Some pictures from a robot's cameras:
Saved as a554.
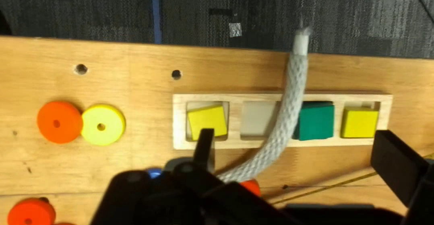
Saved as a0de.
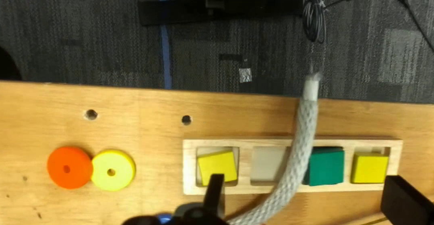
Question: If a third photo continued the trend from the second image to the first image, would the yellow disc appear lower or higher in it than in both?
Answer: higher

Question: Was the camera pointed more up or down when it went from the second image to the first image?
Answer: down

